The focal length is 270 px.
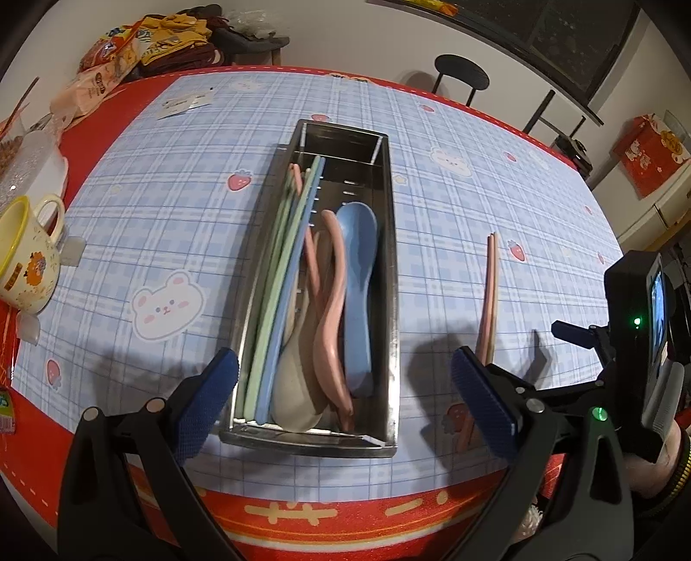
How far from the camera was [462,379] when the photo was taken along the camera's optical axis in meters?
0.10

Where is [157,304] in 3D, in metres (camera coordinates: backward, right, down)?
(-0.170, -0.148, 0.022)

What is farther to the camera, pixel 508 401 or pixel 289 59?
pixel 289 59

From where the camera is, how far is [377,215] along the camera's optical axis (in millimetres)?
219

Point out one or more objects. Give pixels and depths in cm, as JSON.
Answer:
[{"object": "pink spoon", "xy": [331, 328], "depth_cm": 15.9}, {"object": "cream spoon", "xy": [294, 379], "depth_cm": 15.4}, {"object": "steel tray", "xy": [390, 276], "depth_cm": 17.5}, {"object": "blue spoon", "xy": [357, 276], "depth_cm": 18.8}]

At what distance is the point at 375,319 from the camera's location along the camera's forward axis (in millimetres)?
176

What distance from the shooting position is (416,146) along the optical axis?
1.065ft

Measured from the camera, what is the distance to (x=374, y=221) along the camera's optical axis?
0.674 ft

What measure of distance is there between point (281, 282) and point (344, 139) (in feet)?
0.57

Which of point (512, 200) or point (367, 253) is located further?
point (512, 200)

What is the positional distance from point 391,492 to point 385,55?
137.5 centimetres

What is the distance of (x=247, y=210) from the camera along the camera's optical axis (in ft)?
0.74

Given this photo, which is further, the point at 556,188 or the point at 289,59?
the point at 289,59

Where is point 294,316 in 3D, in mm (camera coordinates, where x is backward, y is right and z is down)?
(-186, -36, 28)

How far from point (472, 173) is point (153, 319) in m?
0.41

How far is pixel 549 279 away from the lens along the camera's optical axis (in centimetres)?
26.6

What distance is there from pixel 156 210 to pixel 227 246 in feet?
0.32

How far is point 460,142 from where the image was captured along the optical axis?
364mm
